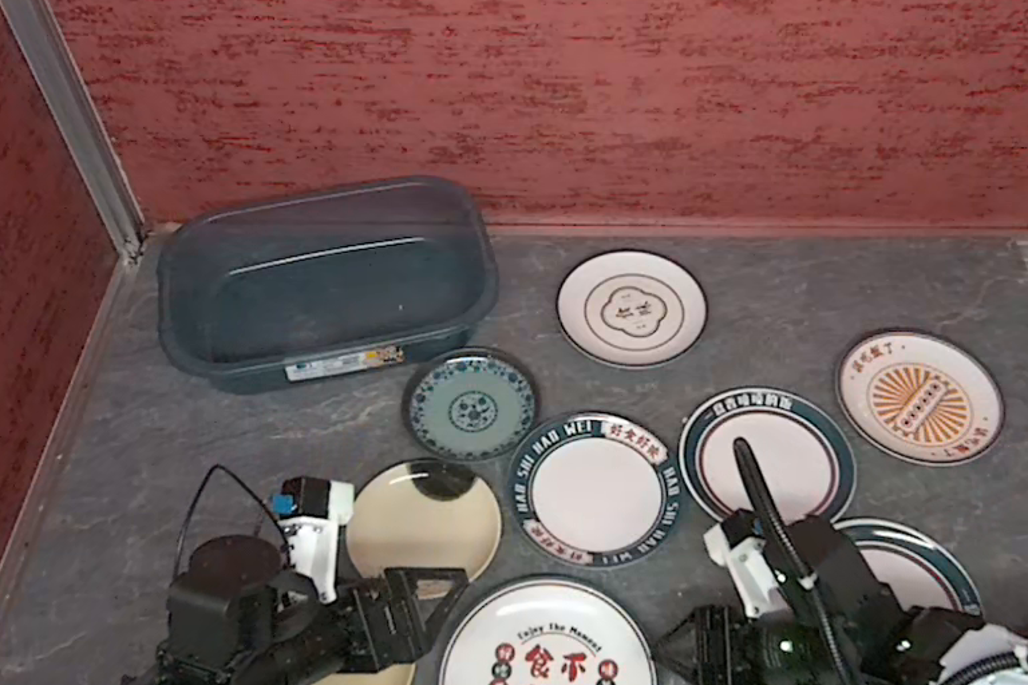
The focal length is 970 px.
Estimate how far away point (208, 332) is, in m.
1.131
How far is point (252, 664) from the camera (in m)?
0.622
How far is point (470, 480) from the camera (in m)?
0.993
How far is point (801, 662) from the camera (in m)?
0.747
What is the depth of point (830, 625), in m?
0.679
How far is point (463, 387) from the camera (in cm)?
108.7
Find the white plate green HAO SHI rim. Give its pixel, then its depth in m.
(588, 490), 1.004 m
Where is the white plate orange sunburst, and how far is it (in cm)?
(924, 396), 108.4 cm
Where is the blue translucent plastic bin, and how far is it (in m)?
(252, 293), 1.184 m
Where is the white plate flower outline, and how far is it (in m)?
(632, 308), 1.162 m
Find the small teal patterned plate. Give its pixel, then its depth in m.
(469, 403), 1.075 m
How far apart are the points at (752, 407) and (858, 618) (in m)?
0.397
